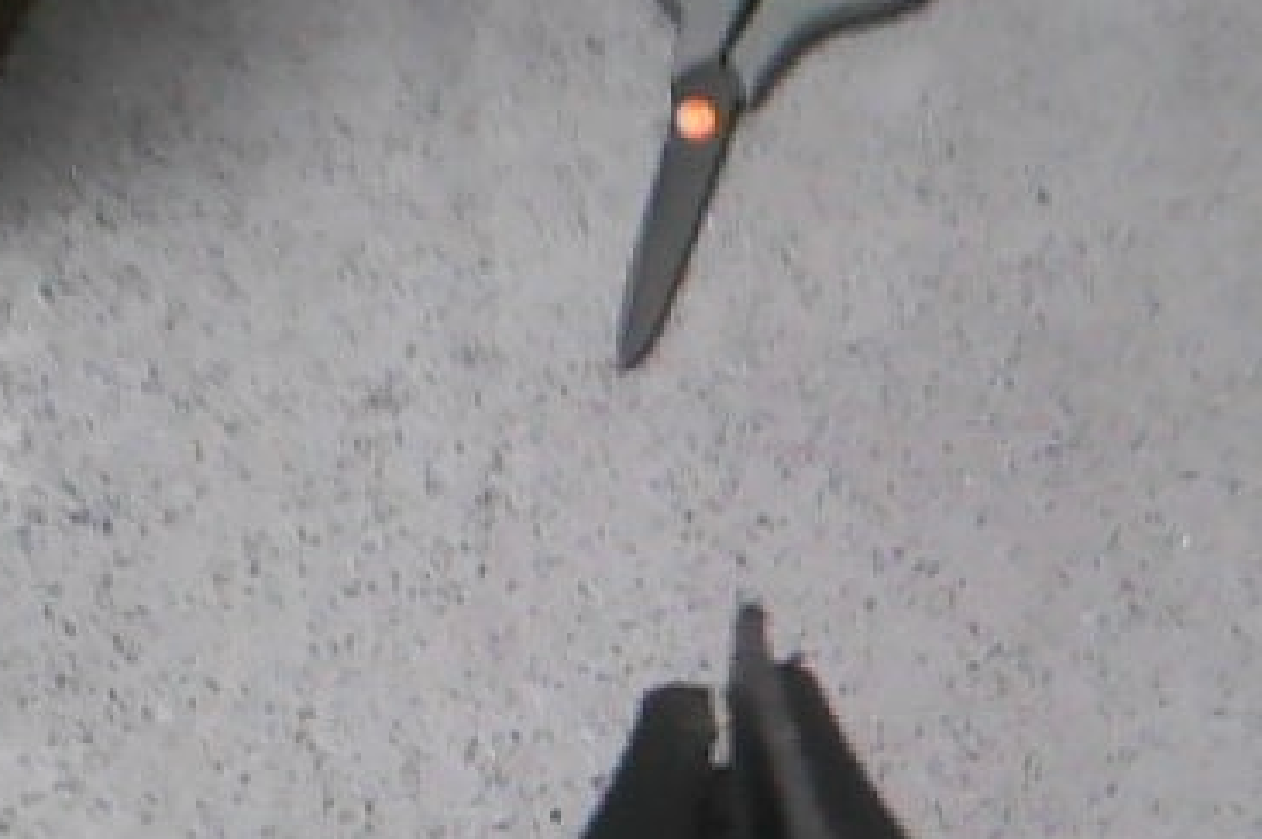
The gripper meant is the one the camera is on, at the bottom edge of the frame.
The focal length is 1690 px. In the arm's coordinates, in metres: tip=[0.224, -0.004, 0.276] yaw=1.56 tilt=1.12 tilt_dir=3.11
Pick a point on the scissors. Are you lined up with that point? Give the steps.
Scissors: at (754, 5)
Going straight down, the gripper lands: below the picture
Offset right in the picture ≈ 0.013 m
Offset up in the picture ≈ 0.320 m
Picture right, in the arm's axes = (cos(yaw), sin(yaw)) = (cos(1.56), sin(1.56)) = (0.011, 1.000)
Picture up, in the arm's axes = (-sin(yaw), cos(yaw)) = (-1.000, 0.011)
Move = offset right * picture right + offset up * picture up = 0.013 * (0.011, 1.000) + 0.320 * (-1.000, 0.011) = (-0.320, 0.017) m
Goal = tip + move = (0.224, -0.004) + (-0.320, 0.017) = (-0.096, 0.013) m
Length of the move = sqrt((-0.320)^2 + 0.017^2) = 0.320 m
Lined up (within 0.02 m)? 0.320 >= 0.02, so no
